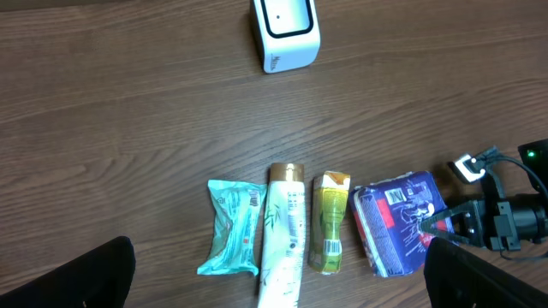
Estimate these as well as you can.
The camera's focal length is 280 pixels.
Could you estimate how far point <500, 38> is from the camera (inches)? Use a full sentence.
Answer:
From the lens, point <500, 38> is about 21.5in away.
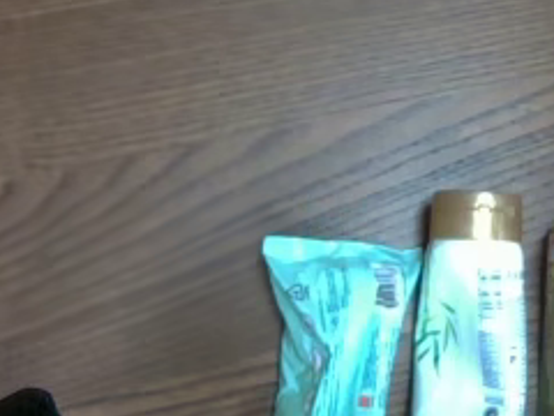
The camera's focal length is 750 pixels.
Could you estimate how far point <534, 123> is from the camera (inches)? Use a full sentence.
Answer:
From the lens, point <534, 123> is about 16.6in away.
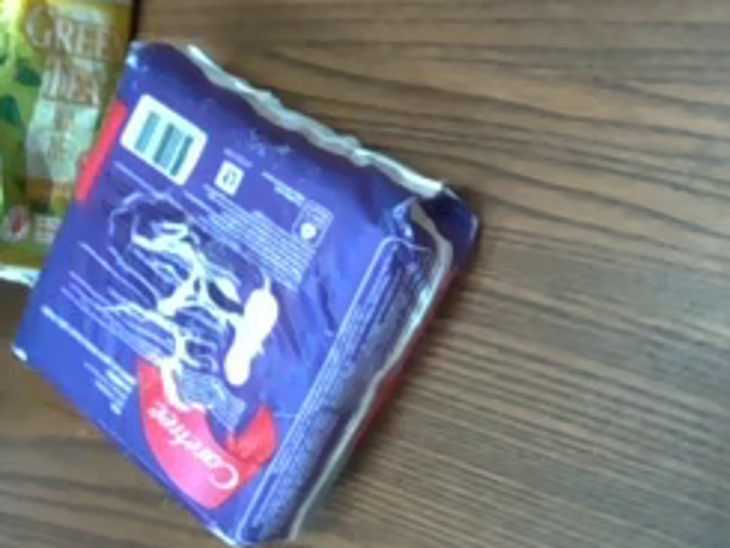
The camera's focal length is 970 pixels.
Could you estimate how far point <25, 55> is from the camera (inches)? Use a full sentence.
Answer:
From the lens, point <25, 55> is about 14.4in away.
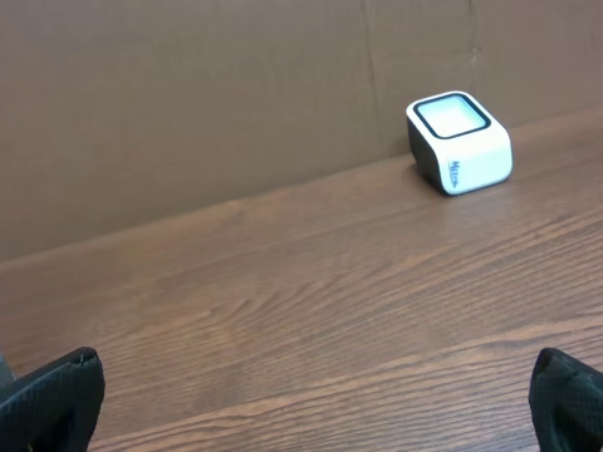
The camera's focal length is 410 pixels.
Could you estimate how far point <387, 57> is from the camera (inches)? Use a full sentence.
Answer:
From the lens, point <387, 57> is about 22.5in away.
